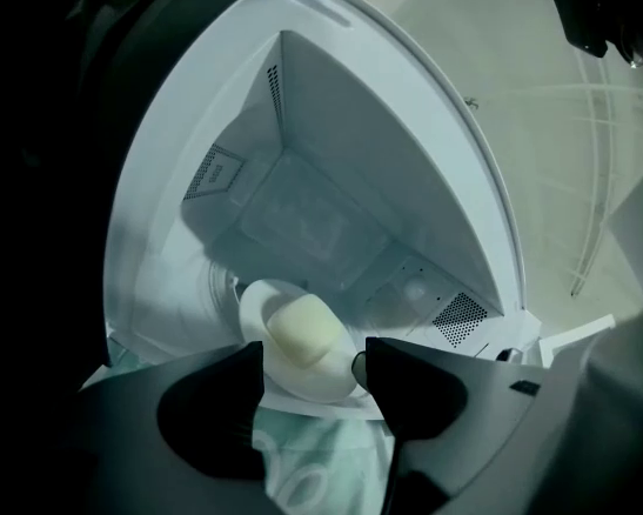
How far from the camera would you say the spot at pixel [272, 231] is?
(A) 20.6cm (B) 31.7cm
(B)
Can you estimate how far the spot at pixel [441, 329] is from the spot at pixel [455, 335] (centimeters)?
2.0cm
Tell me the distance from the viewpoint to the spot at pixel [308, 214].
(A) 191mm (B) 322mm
(B)
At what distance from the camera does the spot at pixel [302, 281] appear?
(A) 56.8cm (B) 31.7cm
(B)
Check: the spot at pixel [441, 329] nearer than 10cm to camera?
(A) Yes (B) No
(B)
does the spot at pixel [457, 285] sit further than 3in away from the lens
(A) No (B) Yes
(B)
